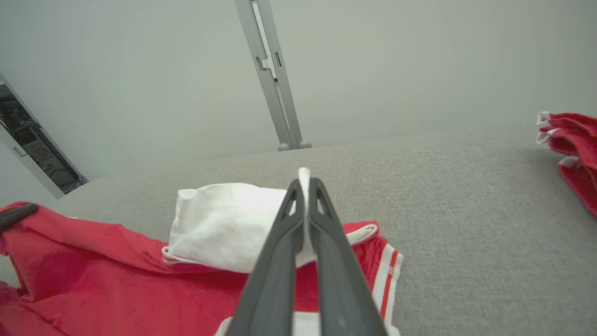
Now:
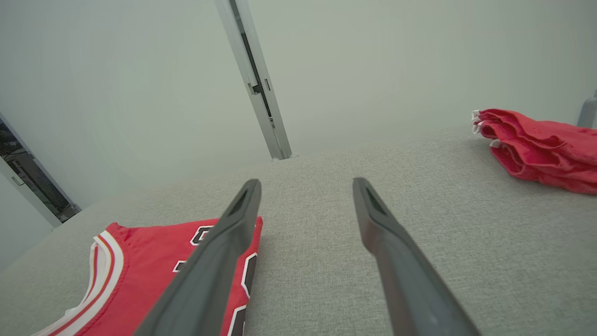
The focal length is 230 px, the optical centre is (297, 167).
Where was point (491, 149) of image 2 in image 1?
[561, 169]
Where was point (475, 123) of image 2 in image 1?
[543, 130]
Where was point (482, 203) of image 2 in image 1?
[550, 256]
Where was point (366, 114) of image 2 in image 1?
[390, 100]
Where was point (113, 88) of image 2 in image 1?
[112, 56]
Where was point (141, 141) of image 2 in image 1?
[143, 116]
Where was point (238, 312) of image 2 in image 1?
out of view
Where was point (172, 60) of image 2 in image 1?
[173, 27]
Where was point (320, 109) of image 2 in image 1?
[337, 91]
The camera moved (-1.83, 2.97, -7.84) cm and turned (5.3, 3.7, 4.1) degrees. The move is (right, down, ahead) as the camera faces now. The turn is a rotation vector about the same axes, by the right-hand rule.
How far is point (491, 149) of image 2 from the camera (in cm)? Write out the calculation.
Same point in image 1: (561, 169)
Lens distortion: too large to triangulate
Depth by eye ~ 31.7 cm
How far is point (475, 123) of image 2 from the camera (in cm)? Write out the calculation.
Same point in image 1: (543, 130)
Lens distortion: too large to triangulate
Depth by eye ~ 33.8 cm
